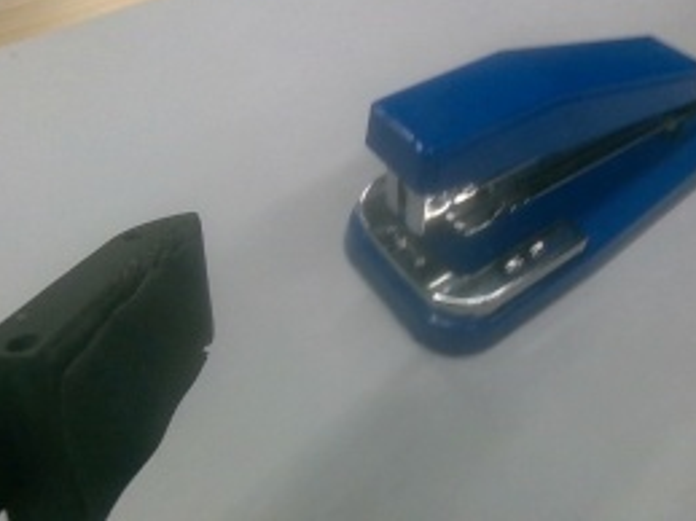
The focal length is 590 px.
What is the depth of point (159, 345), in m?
0.075
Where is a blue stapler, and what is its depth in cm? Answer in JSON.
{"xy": [549, 143], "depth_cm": 14.6}
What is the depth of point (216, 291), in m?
0.163
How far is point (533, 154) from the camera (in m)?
0.143
